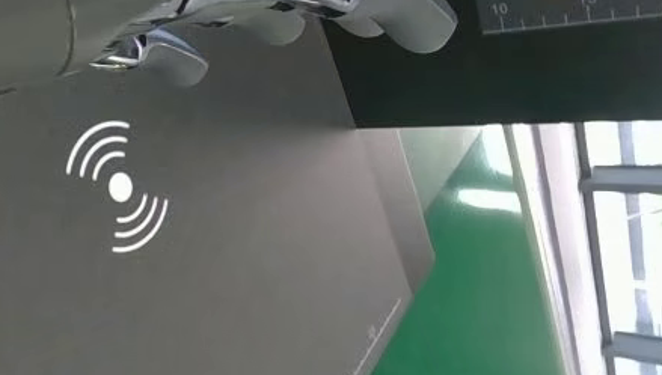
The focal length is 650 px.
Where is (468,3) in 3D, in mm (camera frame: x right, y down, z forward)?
(66, -90, 324)

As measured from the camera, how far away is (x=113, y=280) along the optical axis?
0.843 feet

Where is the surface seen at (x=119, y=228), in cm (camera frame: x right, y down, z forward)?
(-8.7, 1.7, 26.1)

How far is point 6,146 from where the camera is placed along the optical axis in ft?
0.71

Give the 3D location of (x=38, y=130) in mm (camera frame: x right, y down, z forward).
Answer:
(-106, -21, 227)

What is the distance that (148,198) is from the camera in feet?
0.90

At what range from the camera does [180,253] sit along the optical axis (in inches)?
11.47

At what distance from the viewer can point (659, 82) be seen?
30.2cm

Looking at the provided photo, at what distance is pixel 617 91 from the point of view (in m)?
0.31

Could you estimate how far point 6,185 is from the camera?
215 millimetres

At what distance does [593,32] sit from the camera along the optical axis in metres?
0.30

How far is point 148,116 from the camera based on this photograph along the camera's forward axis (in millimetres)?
275
